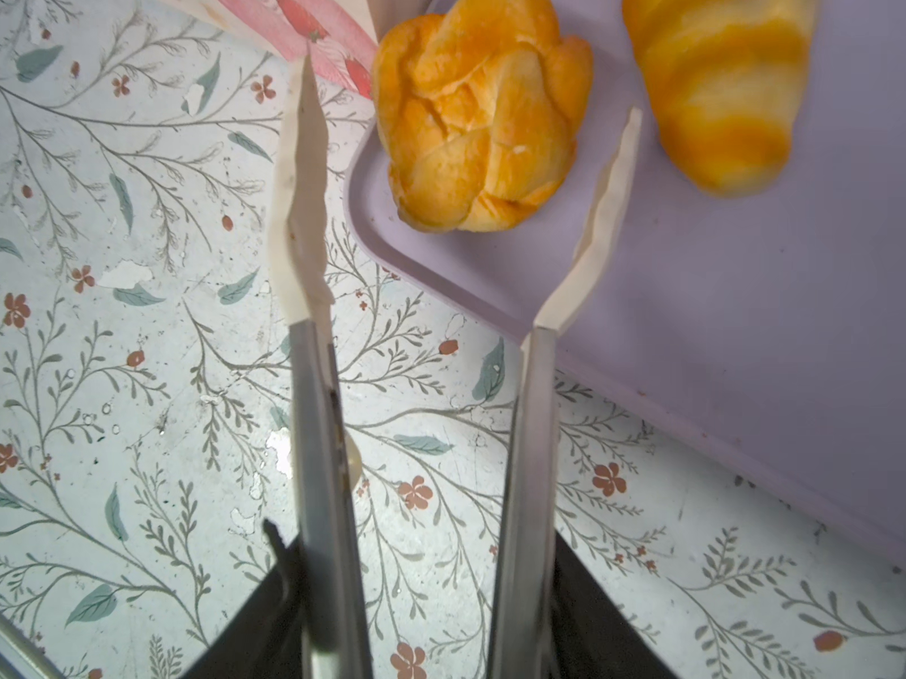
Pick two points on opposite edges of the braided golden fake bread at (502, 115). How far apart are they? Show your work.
True size ≈ 7.8 cm
Opposite edges: (377, 115), (584, 115)
Size in the image = 584 - 377 = 207 px
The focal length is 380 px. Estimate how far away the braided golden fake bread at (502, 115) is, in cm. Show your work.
Depth = focal length · true size / size in the image = 380 · 7.8 / 207 = 14.3 cm
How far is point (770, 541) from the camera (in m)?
0.160
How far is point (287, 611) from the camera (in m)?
0.070
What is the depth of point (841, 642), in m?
0.155
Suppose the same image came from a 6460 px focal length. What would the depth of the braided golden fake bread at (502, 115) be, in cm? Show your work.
Depth = focal length · true size / size in the image = 6460 · 7.8 / 207 = 243.4 cm
